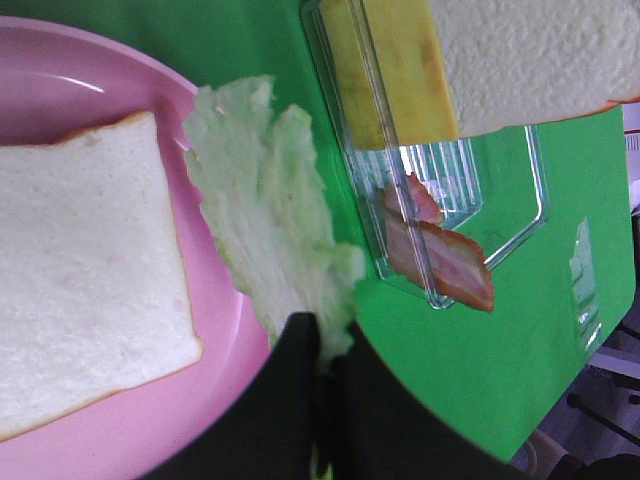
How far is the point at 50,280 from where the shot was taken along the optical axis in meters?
0.18

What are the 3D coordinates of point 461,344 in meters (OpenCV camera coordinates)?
(0.111, 0.099, 0.386)

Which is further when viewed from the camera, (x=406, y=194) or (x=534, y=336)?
(x=534, y=336)

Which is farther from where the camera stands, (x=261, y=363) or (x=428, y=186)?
(x=428, y=186)

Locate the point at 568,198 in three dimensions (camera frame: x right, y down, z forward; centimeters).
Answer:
(24.1, -1.9, 47.9)

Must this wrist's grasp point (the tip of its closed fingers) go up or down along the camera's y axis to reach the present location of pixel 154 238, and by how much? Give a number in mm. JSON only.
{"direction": "up", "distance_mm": 23}

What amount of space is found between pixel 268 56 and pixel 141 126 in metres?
0.09

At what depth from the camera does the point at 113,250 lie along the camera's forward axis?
192 mm

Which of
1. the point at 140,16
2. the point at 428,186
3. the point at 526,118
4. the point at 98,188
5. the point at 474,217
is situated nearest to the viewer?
the point at 98,188

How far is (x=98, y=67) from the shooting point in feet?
0.62

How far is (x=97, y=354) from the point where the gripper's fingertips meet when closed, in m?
0.11

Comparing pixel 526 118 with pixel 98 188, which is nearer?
pixel 98 188

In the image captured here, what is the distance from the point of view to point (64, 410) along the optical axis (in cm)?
18.4

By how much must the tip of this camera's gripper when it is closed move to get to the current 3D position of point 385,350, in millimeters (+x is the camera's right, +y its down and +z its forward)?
(45, 57, 211)

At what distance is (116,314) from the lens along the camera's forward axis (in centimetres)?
19.4

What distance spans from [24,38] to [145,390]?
0.15 metres

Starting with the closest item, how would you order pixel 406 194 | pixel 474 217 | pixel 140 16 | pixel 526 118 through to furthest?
pixel 140 16
pixel 406 194
pixel 526 118
pixel 474 217

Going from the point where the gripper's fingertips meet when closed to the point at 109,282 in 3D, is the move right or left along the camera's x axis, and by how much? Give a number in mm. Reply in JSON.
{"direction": "left", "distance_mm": 80}

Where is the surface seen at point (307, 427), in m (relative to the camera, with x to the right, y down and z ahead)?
(-0.002, 0.032, 0.075)

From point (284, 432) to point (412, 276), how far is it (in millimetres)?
224

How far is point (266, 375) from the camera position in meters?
0.09

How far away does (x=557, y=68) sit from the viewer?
0.941 feet

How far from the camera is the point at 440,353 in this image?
1.214 ft

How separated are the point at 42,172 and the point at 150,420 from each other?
0.399ft

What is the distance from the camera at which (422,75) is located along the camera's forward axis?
22.5 cm

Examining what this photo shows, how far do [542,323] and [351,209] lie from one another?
0.27 metres

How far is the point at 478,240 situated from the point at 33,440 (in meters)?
0.28
